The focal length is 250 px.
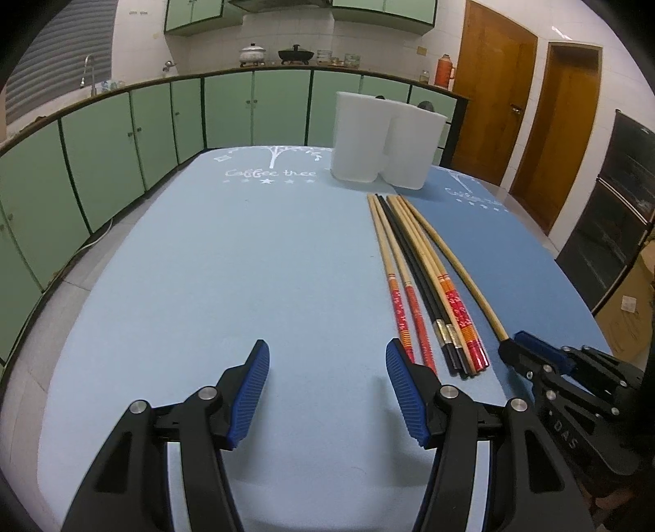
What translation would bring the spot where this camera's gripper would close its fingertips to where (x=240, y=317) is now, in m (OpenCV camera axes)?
(-0.057, -0.009, 0.026)

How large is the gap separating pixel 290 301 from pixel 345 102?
248mm

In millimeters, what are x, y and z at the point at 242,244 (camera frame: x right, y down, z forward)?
(-75, -29, 209)

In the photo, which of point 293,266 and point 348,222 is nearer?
point 293,266

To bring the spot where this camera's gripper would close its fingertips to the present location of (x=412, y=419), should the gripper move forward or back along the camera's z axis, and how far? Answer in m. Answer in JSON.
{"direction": "back", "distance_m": 0.055}

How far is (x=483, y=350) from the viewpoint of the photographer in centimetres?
15.2

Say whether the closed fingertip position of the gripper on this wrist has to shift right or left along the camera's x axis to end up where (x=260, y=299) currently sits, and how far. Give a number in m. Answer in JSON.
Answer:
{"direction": "left", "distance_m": 0.046}

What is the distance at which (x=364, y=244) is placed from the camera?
8.92 inches

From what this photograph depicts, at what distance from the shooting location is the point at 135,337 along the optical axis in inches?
5.17

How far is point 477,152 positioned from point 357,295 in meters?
2.807

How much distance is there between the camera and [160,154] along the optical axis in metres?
1.276

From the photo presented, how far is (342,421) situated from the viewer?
0.382ft

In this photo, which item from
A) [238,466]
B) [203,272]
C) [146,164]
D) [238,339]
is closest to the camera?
[238,466]

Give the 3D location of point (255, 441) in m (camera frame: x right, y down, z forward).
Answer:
(-0.036, 0.082, 0.103)

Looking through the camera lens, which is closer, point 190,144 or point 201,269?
point 201,269

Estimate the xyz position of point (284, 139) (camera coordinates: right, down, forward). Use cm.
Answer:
(-35.3, -113.4, 180.5)

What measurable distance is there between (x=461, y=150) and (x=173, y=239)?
9.072ft

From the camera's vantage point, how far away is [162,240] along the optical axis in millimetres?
205

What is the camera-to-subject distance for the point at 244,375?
0.288 ft

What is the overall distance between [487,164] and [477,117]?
555 millimetres

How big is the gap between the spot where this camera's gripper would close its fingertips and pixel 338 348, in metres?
0.021

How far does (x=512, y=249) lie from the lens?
265 millimetres

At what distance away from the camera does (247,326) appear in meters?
0.153

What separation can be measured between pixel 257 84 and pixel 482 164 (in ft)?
7.712

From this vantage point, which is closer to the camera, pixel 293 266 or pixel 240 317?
pixel 240 317

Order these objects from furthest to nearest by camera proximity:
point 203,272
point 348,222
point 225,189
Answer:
point 225,189, point 348,222, point 203,272

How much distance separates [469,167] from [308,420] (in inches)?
114.26
